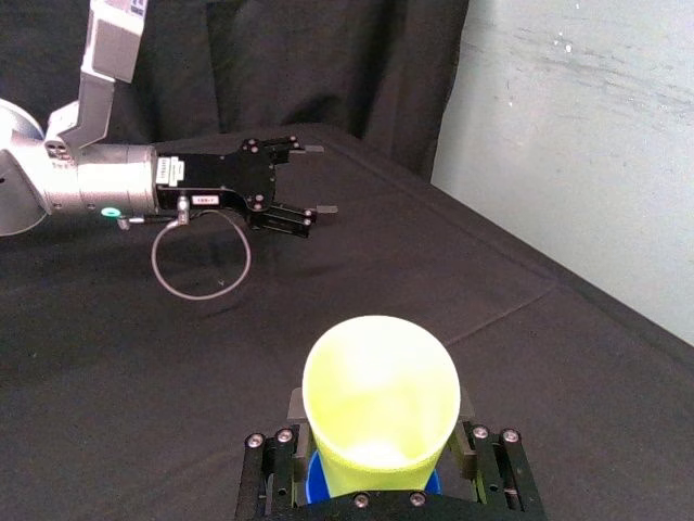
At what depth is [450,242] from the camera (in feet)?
1.73

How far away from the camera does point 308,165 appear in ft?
2.25

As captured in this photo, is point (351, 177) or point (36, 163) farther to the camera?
point (351, 177)

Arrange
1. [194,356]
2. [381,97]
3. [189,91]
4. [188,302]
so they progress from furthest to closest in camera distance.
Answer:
[381,97]
[189,91]
[188,302]
[194,356]

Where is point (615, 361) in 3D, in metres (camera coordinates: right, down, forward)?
(0.239, 0.086, 0.384)

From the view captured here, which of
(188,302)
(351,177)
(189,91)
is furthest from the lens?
(189,91)

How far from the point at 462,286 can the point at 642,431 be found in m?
0.20

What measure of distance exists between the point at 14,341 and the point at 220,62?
56.8 cm

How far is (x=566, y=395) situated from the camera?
351 millimetres

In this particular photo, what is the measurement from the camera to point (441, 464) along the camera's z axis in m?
0.30

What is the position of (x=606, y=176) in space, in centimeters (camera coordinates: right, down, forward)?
(41.5, -14.8, 68.8)

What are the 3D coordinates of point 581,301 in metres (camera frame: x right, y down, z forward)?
(0.245, 0.036, 0.450)

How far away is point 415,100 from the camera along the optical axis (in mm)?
825

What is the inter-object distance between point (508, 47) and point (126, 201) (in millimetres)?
732

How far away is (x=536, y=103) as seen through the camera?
76.1 centimetres

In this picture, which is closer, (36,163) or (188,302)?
(36,163)

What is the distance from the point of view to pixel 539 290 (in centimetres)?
46.1

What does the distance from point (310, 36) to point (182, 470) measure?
2.352 ft

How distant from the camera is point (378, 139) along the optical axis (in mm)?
915

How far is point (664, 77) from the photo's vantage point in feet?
1.92

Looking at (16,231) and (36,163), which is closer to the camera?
(36,163)

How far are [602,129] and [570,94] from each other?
81 millimetres

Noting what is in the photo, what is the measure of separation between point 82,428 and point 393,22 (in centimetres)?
77.8
